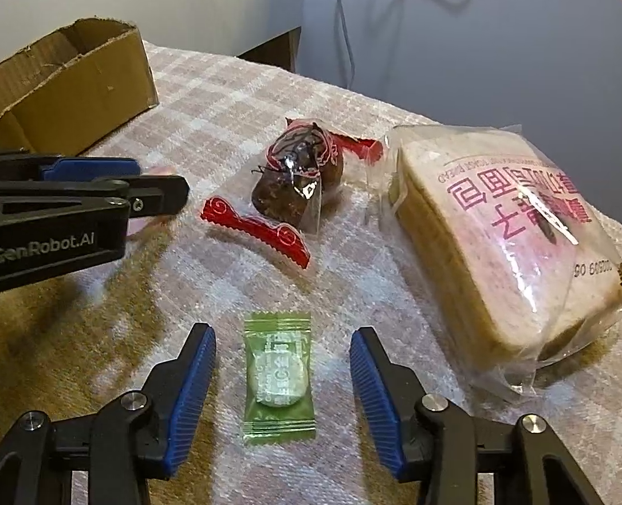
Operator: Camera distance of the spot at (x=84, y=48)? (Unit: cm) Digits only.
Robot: 25.8
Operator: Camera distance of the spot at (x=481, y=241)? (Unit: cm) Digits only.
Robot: 10.5
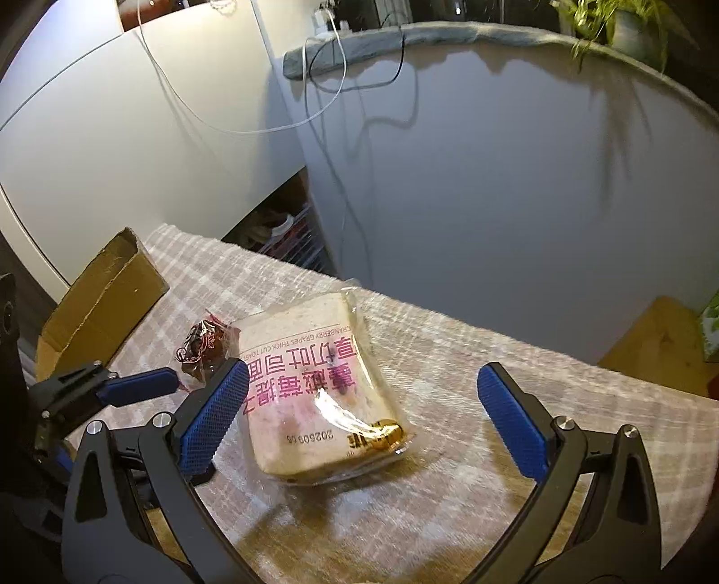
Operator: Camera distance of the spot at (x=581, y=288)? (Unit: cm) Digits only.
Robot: 48.6
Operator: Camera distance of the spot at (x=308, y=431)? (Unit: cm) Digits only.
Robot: 10.9
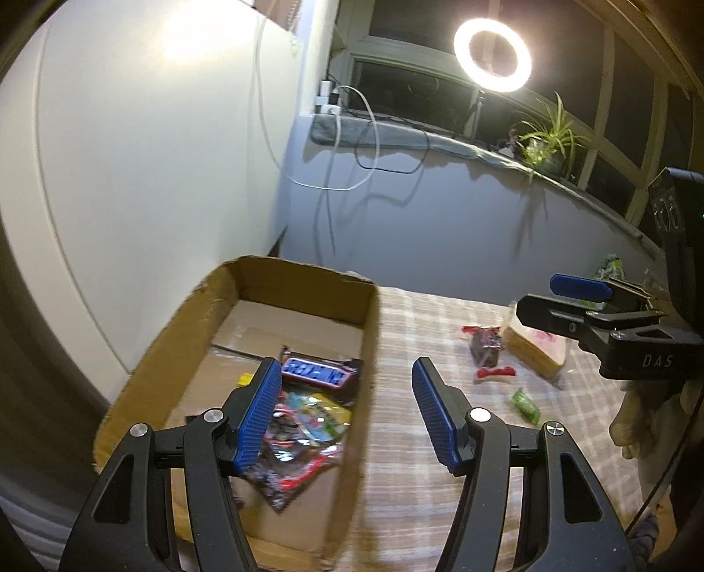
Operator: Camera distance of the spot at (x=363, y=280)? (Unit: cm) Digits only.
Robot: 27.3
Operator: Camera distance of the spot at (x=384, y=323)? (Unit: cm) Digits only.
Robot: 31.8
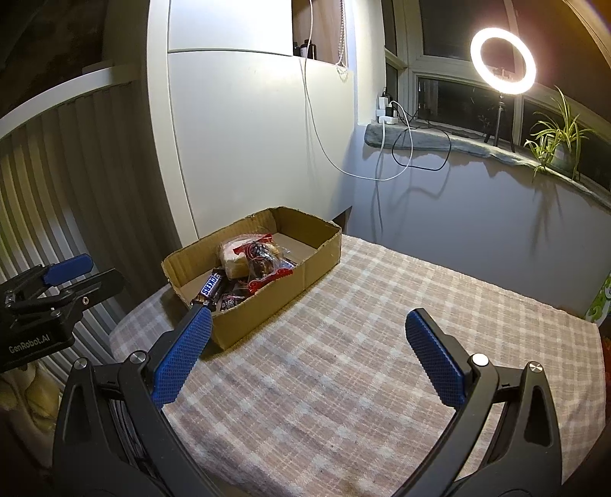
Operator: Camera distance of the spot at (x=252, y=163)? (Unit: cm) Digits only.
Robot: 46.4
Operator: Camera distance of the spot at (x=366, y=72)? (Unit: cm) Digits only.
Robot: 67.9
